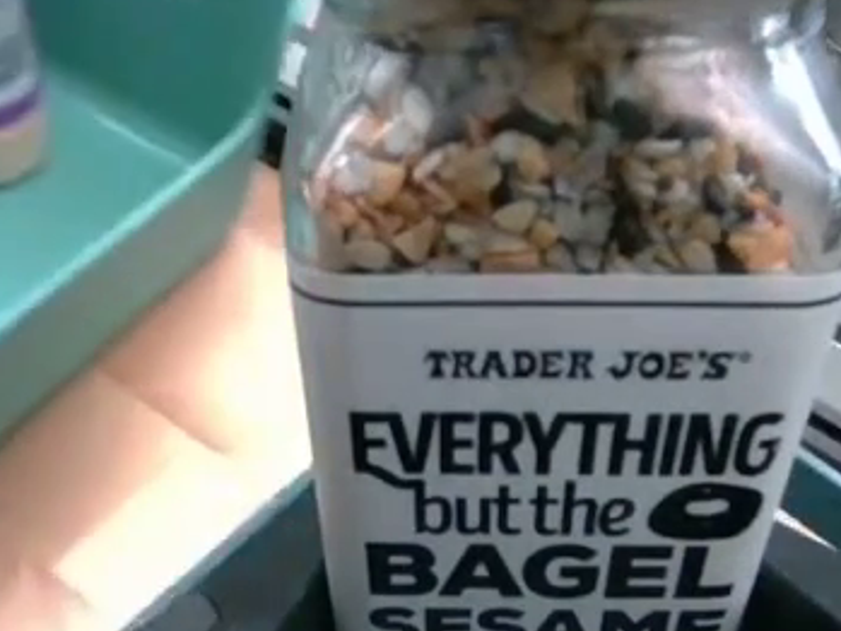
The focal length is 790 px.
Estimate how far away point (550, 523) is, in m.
0.067
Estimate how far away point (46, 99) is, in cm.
26.7
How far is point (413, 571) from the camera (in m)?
0.070
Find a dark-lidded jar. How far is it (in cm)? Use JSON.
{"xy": [577, 184], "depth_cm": 5.2}
